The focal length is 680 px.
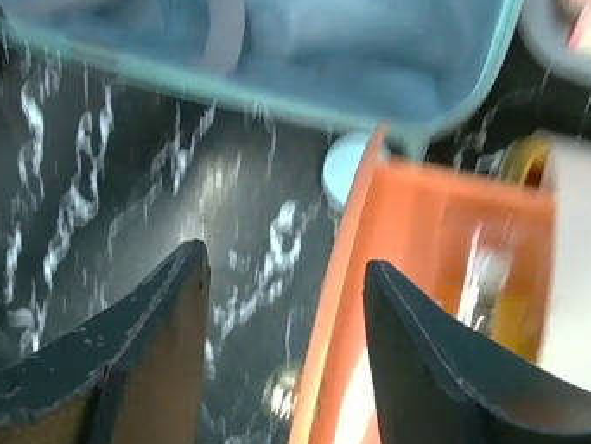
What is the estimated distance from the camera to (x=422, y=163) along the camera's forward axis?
421 mm

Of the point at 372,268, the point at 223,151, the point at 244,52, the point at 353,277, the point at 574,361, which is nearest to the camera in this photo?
the point at 372,268

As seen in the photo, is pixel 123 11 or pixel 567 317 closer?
pixel 567 317

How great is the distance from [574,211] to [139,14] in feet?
1.09

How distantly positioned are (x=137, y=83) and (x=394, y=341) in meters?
0.42

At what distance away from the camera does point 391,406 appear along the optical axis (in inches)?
4.50

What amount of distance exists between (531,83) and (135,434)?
1.304 feet

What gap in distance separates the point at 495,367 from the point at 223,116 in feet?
1.34

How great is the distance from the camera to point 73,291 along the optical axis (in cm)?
52.3

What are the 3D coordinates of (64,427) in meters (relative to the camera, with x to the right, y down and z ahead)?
(-0.021, 0.019, 0.063)

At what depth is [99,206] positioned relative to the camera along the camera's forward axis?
509 mm

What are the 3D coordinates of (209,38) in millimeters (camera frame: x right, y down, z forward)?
(-53, -115, 417)

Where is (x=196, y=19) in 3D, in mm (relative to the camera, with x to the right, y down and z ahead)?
(-66, -135, 444)

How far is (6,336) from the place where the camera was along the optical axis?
0.54 metres

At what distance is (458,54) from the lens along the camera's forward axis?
410 millimetres

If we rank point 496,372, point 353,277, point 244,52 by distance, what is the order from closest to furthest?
point 496,372 → point 353,277 → point 244,52

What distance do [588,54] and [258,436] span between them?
0.34 meters

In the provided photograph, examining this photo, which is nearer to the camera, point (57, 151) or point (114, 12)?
point (114, 12)

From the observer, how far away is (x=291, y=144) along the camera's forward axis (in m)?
0.47

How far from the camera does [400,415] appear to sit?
0.10 m

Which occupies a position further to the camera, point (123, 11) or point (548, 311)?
point (123, 11)

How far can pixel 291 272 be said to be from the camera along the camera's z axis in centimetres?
48.1

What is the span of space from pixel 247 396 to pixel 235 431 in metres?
0.03
